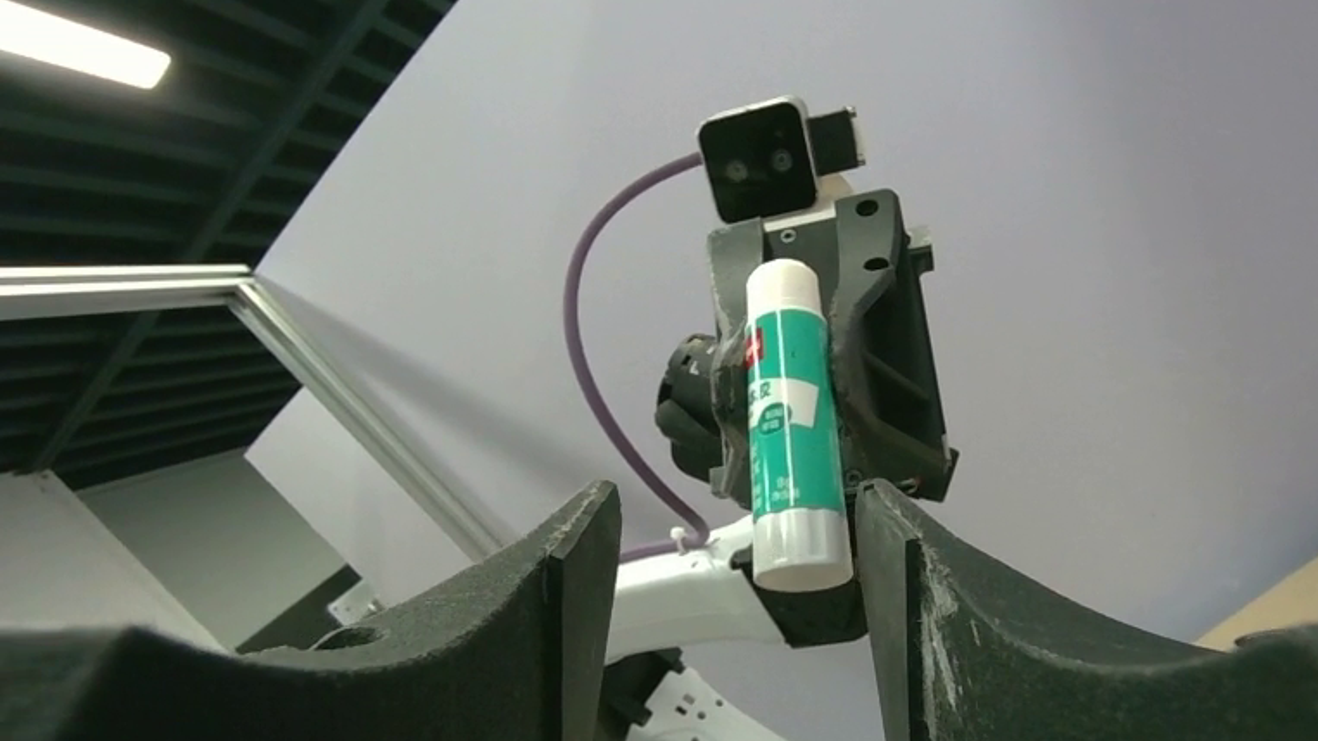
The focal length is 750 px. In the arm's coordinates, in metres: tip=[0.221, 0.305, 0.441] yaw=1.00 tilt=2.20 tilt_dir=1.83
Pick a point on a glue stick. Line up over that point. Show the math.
Glue stick: pixel (800, 532)
Where the gripper would land: (762, 575)
Offset right in the image ≈ 0.010 m
Offset up in the image ≈ 0.001 m
Image right, in the arm's axes = (cos(yaw), sin(yaw)) = (cos(1.00), sin(1.00)) = (0.540, 0.841)
Image up, in the arm's axes = (-sin(yaw), cos(yaw)) = (-0.841, 0.540)
Move = offset right * image right + offset up * image up = 0.010 * (0.540, 0.841) + 0.001 * (-0.841, 0.540) = (0.005, 0.009) m
Target = tip + move = (0.221, 0.305) + (0.005, 0.009) = (0.226, 0.314) m
Length of the move = sqrt(0.005^2 + 0.009^2) = 0.010 m
Lined up before moving (within 0.02 m)? 0.010 < 0.02, so yes
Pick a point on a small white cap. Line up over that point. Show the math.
Small white cap: pixel (779, 282)
Where the gripper would land: (762, 575)
Offset right in the image ≈ 0.047 m
Offset up in the image ≈ 0.021 m
Image right, in the arm's axes = (cos(yaw), sin(yaw)) = (cos(1.00), sin(1.00)) = (0.540, 0.841)
Image up, in the arm's axes = (-sin(yaw), cos(yaw)) = (-0.841, 0.540)
Move = offset right * image right + offset up * image up = 0.047 * (0.540, 0.841) + 0.021 * (-0.841, 0.540) = (0.008, 0.051) m
Target = tip + move = (0.221, 0.305) + (0.008, 0.051) = (0.229, 0.356) m
Length of the move = sqrt(0.008^2 + 0.051^2) = 0.052 m
Lined up before moving (within 0.02 m)? 0.052 >= 0.02, so no
